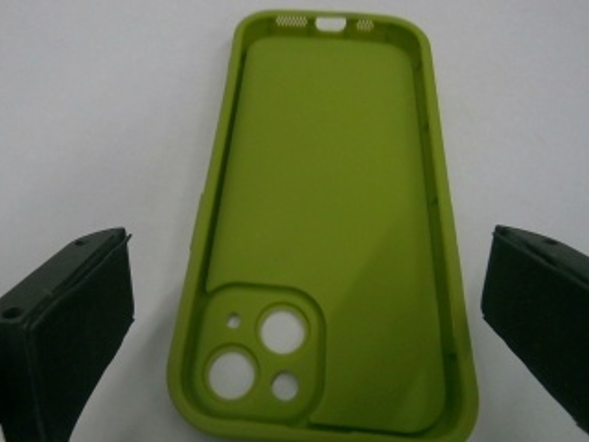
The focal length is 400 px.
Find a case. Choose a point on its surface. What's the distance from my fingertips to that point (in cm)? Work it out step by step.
Where the fingertips would meet: at (297, 247), depth ≈ 11.4 cm
Case: at (324, 185), depth ≈ 13.7 cm
Ahead = object depth − fingertip depth = 13.7 − 11.4 = 2.3 cm
Right of the fingertips ≈ 1.1 cm
Down from the fingertips ≈ -2.0 cm
Straight-line distance = √(ahead² + right² + down²) = √(2.3² + 1.1² + (-2.0)²) = 3.2 cm
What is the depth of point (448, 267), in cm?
11.7
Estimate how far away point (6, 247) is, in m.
0.127
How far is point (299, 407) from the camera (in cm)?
10.6
